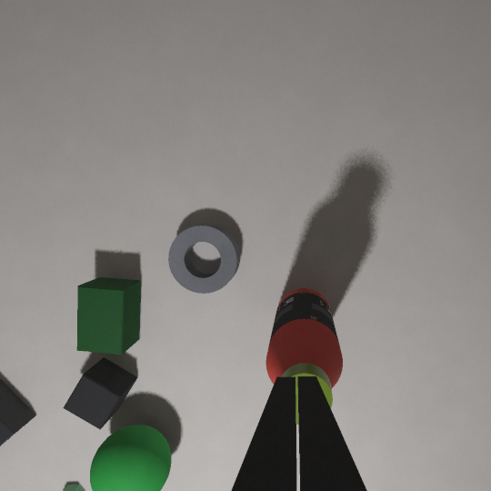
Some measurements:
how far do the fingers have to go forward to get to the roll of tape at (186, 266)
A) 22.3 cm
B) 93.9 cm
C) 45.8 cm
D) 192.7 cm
A
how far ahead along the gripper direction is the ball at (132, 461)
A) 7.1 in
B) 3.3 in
A
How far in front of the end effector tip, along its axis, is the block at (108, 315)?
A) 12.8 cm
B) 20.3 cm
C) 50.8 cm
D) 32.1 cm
B
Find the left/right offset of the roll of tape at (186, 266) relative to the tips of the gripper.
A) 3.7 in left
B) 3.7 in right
A
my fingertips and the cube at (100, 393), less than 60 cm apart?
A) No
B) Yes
B
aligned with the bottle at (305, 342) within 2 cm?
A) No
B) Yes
A
